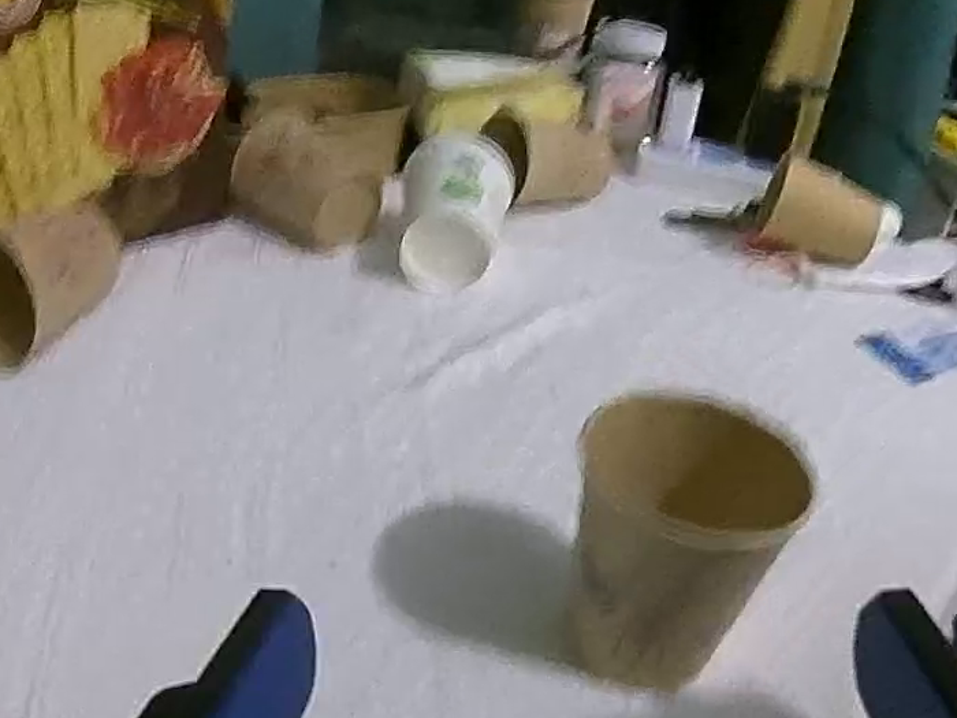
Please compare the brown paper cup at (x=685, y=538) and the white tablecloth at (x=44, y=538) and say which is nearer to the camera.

brown paper cup

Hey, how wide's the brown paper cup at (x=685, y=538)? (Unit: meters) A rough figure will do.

0.06

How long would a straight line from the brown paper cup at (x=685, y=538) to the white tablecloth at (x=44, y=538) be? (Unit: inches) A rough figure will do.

10

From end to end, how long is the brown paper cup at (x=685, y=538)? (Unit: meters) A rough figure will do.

0.10

